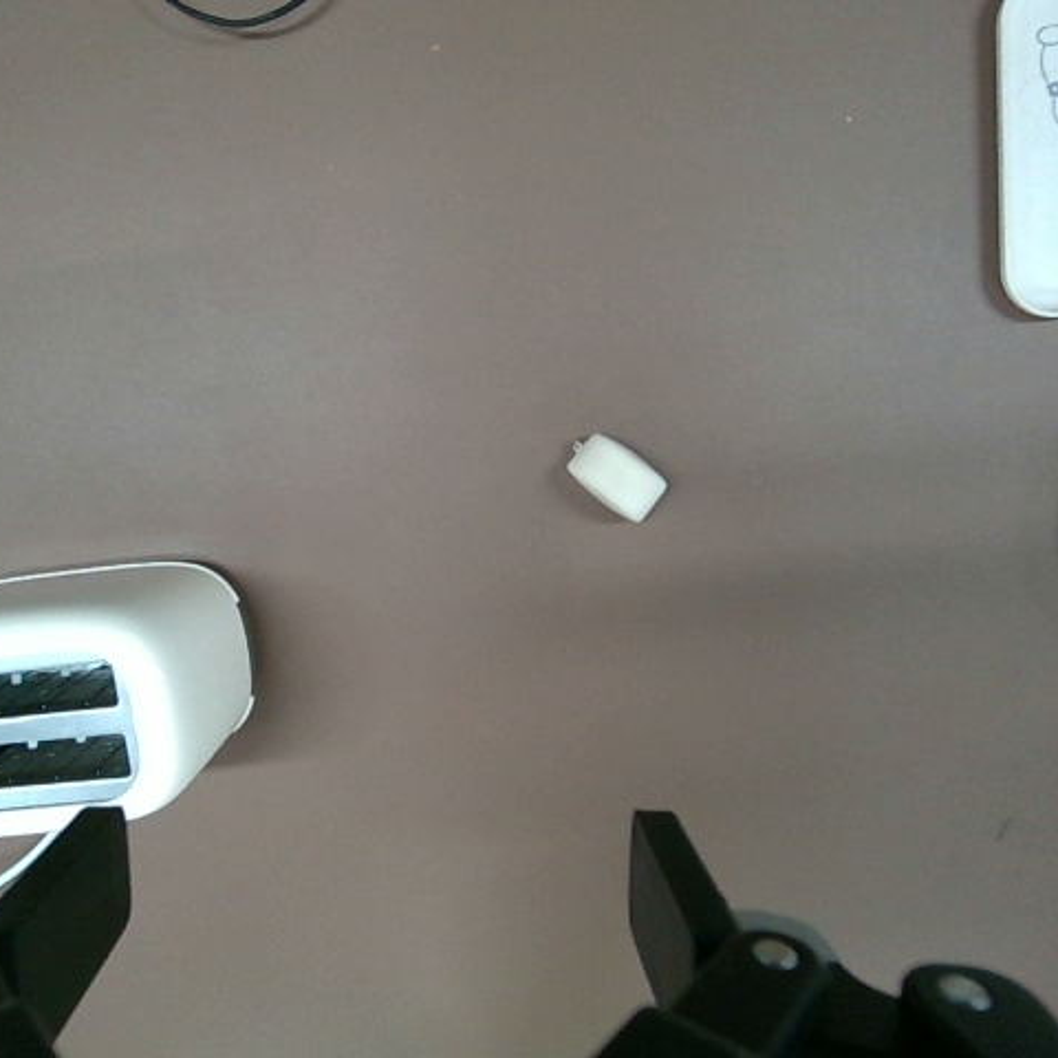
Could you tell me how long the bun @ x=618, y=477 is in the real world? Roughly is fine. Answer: It measures roughly 7 cm.
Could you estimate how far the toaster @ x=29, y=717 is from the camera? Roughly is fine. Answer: Approximately 47 cm.
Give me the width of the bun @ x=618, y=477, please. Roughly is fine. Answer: roughly 4 cm
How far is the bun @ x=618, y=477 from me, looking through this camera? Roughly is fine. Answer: Roughly 56 cm from the viewpoint.
